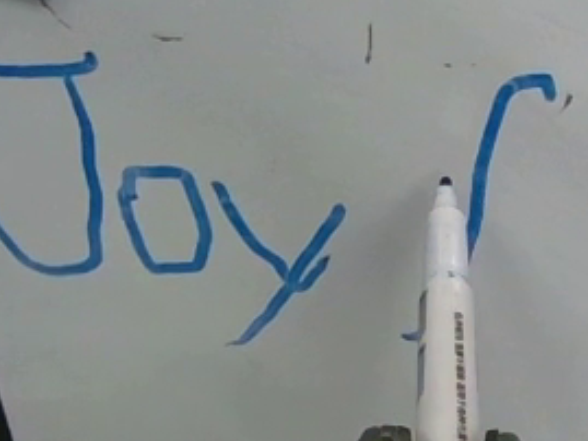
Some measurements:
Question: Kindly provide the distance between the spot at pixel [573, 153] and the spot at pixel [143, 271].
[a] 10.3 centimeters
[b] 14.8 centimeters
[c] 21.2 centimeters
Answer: a

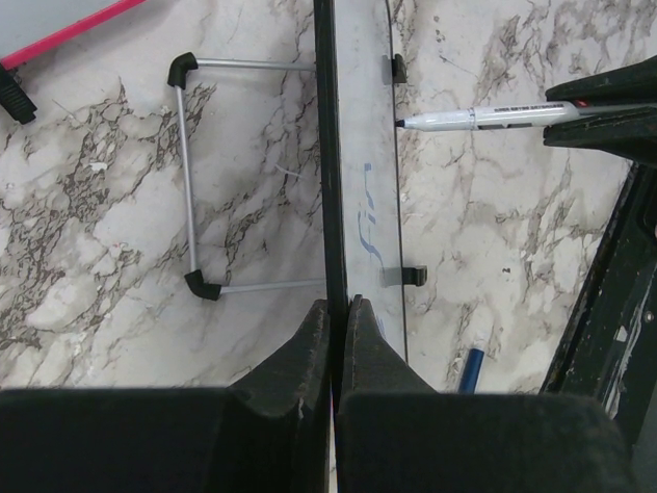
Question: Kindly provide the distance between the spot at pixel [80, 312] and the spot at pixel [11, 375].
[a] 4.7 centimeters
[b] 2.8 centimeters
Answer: a

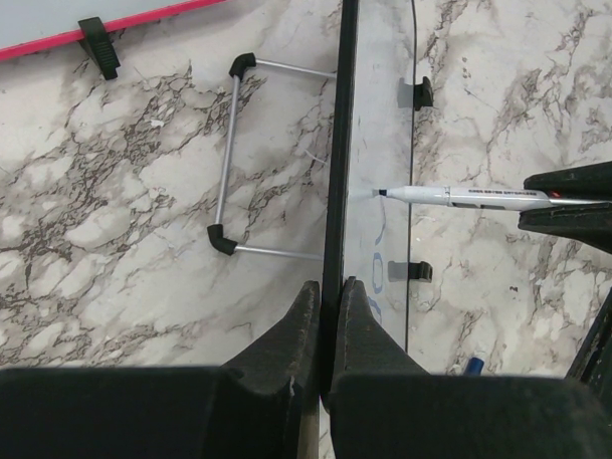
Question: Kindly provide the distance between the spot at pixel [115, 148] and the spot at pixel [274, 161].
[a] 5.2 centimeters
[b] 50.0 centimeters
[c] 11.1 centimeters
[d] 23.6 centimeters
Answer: c

